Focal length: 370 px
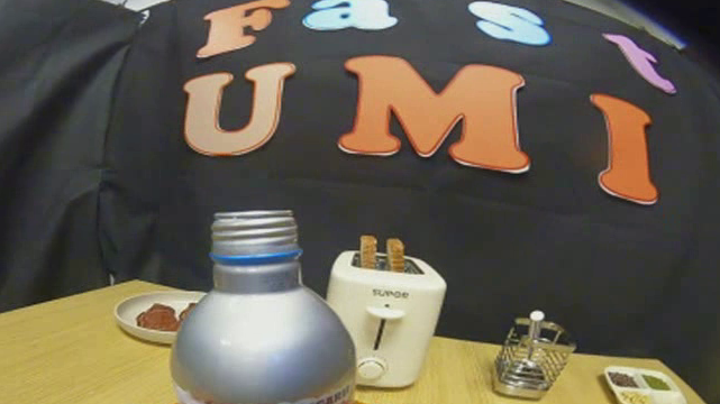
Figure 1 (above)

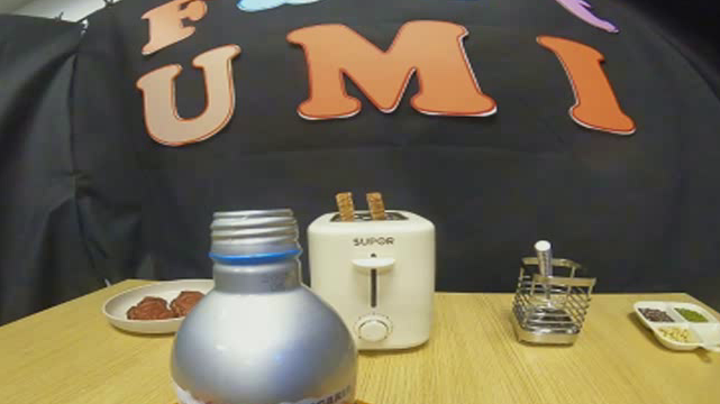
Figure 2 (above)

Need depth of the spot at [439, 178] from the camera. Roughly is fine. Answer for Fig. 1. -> 67cm.
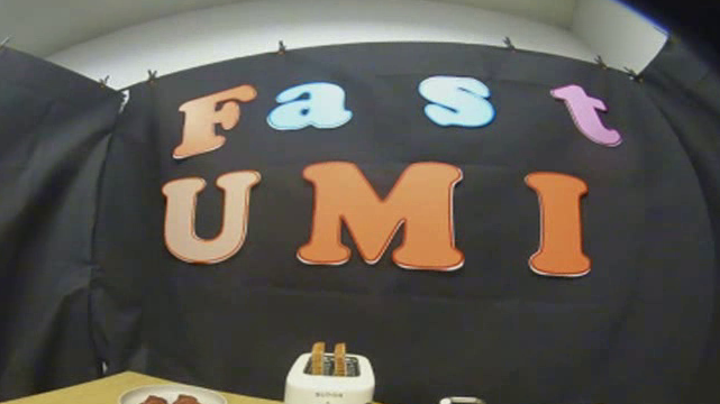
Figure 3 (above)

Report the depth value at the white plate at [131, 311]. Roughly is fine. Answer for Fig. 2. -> 44cm.
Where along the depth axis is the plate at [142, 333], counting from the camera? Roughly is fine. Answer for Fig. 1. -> 38cm.
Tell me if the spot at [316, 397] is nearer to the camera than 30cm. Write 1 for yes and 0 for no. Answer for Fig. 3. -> 0
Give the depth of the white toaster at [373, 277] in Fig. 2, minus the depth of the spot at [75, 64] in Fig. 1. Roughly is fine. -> -35cm.
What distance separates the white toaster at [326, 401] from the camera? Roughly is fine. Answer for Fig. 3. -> 40cm.
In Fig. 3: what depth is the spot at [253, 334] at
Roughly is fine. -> 76cm.
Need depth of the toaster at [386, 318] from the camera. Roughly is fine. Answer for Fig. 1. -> 34cm.
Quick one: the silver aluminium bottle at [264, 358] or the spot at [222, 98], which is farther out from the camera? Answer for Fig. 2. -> The spot at [222, 98].
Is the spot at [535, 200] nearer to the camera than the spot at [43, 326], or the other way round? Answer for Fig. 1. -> The spot at [43, 326].
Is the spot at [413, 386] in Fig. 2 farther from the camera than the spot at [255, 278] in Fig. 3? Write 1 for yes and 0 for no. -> 0
